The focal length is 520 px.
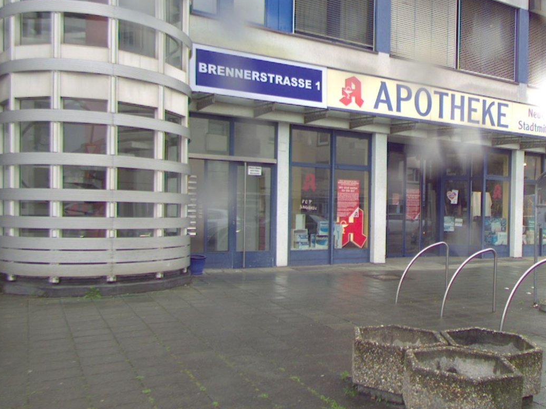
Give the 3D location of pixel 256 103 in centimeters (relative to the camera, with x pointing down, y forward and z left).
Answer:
(-200, 1100, 31)

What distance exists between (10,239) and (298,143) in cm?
779

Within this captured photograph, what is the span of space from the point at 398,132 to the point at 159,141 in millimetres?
6378

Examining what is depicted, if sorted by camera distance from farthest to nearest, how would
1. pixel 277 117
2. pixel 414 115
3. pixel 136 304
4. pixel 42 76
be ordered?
pixel 414 115 → pixel 277 117 → pixel 42 76 → pixel 136 304

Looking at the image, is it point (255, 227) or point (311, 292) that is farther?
point (255, 227)

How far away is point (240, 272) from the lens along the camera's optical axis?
10.3 m

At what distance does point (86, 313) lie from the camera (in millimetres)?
6774

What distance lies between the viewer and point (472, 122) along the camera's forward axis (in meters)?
13.4

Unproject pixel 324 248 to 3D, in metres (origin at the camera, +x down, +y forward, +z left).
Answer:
(0.98, 11.89, -1.19)

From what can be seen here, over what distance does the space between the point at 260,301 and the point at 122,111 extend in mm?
4157

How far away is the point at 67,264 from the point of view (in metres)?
7.75

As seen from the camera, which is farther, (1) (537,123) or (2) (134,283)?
(1) (537,123)

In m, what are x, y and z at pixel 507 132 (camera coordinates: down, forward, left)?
(-1.97, 14.03, -6.56)

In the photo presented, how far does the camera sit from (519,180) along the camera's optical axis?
14317 millimetres

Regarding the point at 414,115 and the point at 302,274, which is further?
the point at 414,115

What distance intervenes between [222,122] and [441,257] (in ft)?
22.4

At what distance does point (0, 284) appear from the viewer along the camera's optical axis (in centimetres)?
807

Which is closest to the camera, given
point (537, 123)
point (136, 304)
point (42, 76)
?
point (136, 304)

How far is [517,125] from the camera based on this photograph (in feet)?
46.0

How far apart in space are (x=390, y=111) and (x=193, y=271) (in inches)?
227

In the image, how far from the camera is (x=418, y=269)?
36.9ft

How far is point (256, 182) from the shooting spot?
1282 cm

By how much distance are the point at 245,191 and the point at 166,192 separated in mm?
2750
